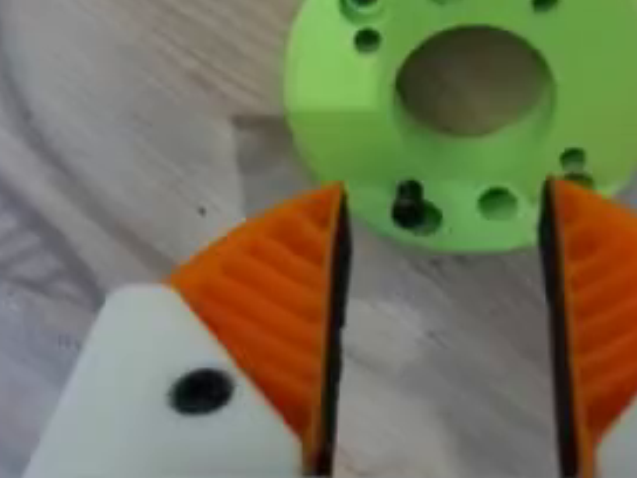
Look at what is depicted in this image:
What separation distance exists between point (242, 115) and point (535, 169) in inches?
3.03

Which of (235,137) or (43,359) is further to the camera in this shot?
(43,359)

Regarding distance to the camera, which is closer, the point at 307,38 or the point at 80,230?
the point at 307,38

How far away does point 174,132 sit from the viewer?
23.0 centimetres

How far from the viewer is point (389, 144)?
7.92 inches

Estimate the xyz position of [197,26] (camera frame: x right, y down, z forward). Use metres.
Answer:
(-0.029, -0.052, 0.213)

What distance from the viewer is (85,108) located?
229 mm

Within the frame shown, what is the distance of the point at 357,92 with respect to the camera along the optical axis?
195 mm

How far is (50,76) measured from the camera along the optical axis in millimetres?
225

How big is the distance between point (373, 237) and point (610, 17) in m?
0.092

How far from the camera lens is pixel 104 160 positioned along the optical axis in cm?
23.7

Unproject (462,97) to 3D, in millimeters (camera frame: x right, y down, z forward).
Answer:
(36, -36, 211)

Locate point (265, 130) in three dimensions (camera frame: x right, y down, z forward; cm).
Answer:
(-1.3, -2.9, 22.6)

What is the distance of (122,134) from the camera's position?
23.2 centimetres

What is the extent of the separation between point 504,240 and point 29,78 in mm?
127

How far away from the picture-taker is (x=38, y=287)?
0.865ft

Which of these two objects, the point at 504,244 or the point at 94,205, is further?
the point at 94,205

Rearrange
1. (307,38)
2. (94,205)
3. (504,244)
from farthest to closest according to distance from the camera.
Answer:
(94,205) > (504,244) > (307,38)

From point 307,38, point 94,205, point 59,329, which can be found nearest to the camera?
point 307,38

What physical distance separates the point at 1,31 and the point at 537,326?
0.166m

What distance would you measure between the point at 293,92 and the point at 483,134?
0.051m

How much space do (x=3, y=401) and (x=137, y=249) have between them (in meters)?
0.080

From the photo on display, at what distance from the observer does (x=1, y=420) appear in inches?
11.74
